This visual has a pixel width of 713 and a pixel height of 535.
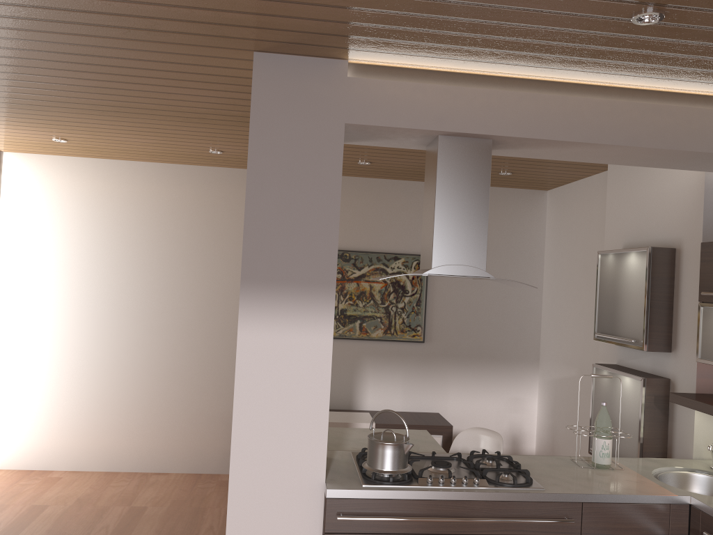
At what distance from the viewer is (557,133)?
8.96 feet

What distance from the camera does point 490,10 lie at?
209 centimetres

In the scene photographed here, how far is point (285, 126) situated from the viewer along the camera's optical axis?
261cm

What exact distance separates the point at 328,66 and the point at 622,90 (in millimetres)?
1339

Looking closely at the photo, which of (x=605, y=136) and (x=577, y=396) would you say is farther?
(x=577, y=396)

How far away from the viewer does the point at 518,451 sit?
5718 mm

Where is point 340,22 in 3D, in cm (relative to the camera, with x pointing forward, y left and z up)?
(226, 6, 89)

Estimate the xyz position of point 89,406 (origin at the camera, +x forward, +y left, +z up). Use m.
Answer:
(5.32, 2.30, -1.20)

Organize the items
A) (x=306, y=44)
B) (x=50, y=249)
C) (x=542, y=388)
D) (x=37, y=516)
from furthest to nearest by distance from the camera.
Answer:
(x=542, y=388)
(x=50, y=249)
(x=37, y=516)
(x=306, y=44)

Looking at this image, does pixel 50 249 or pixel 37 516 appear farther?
pixel 50 249

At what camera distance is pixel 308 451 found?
2.60m

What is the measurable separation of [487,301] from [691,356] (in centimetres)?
243

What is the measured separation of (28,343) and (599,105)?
4.83m

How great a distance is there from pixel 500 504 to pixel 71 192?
14.5 ft

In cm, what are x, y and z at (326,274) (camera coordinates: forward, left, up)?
(262, 13, -3)

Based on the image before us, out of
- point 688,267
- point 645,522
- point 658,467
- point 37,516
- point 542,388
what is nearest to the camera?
point 645,522

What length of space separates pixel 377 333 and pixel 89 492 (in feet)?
8.73

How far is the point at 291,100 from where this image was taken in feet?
8.57

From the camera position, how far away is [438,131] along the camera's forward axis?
106 inches

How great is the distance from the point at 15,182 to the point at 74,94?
7.69 feet

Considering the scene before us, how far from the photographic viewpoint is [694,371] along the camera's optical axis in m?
3.33

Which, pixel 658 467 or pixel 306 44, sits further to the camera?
pixel 658 467

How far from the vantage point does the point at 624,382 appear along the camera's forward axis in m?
3.73
